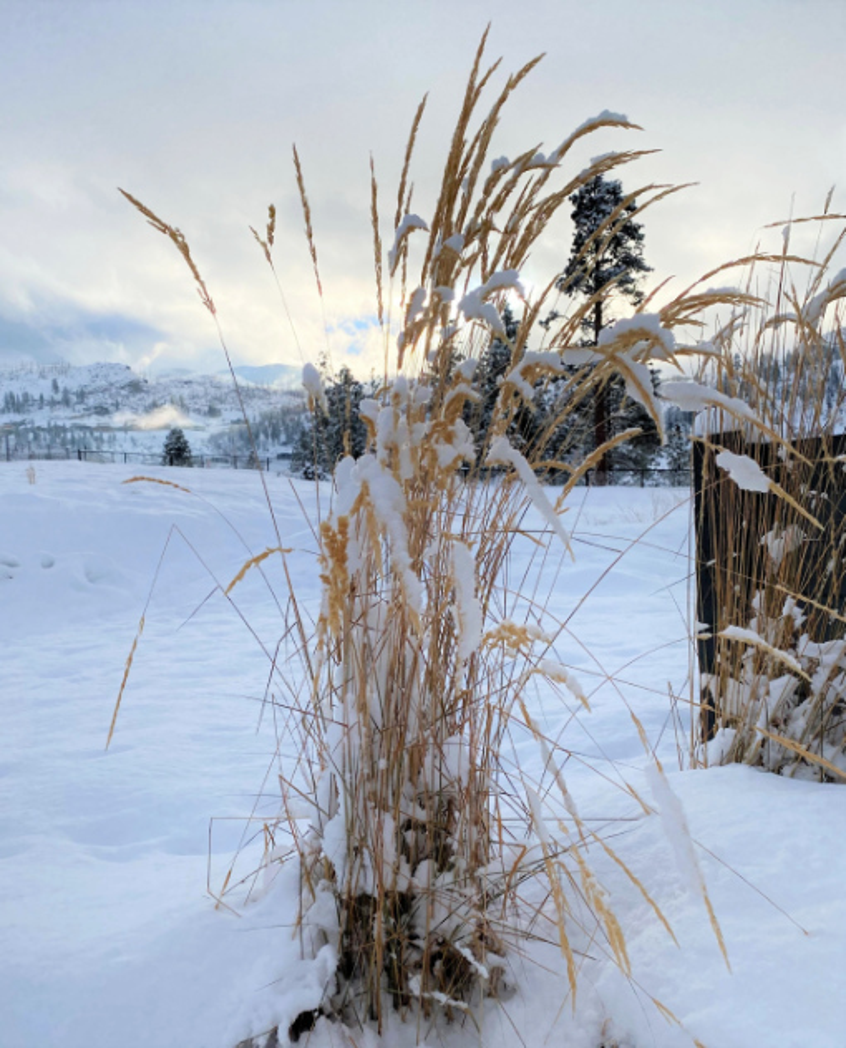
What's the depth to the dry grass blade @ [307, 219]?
Approx. 1.31 metres.
